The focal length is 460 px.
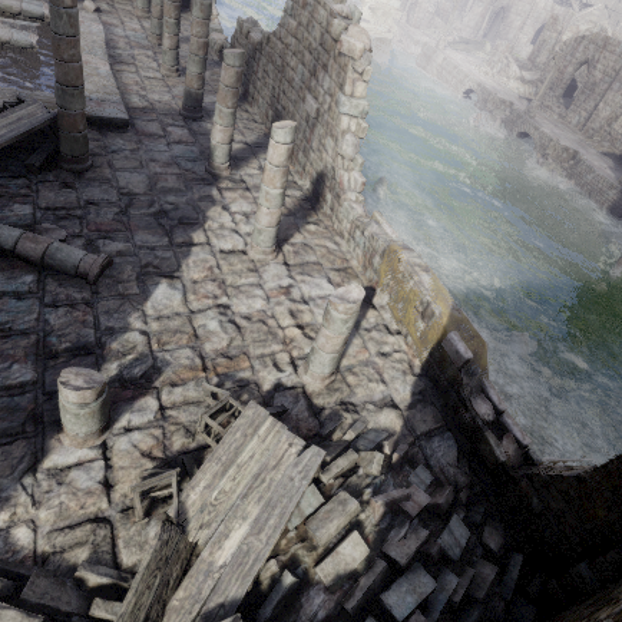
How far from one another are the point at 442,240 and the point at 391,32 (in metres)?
43.2

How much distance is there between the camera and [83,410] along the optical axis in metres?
6.61

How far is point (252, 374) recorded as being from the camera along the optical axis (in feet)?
28.6

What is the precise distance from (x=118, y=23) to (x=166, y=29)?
5.65 metres

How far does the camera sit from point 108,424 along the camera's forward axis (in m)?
7.26

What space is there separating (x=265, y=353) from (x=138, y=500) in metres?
3.50

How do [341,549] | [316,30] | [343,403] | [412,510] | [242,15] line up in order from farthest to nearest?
[242,15] → [316,30] → [343,403] → [412,510] → [341,549]

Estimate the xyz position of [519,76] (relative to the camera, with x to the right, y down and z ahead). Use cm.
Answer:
(1933, -2169, 3946)

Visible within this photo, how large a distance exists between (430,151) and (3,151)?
77.9ft

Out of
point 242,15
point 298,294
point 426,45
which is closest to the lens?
point 298,294

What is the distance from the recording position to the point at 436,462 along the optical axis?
824 cm

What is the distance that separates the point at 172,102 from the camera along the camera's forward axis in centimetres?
1578

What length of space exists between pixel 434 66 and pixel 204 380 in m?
44.3

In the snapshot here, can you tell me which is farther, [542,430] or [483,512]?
[542,430]

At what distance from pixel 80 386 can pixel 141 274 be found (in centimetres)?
377

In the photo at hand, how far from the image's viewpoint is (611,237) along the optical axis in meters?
25.3

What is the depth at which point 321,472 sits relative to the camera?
7.16 m

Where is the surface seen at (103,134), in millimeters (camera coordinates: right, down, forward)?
(-5632, -4920, 13077)

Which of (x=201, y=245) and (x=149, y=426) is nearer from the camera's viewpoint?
(x=149, y=426)

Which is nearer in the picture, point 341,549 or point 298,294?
point 341,549

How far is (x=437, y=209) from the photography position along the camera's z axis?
75.0 ft

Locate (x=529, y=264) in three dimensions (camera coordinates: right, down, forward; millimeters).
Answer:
(10666, -2281, 21182)

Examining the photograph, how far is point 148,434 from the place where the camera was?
7.43 metres
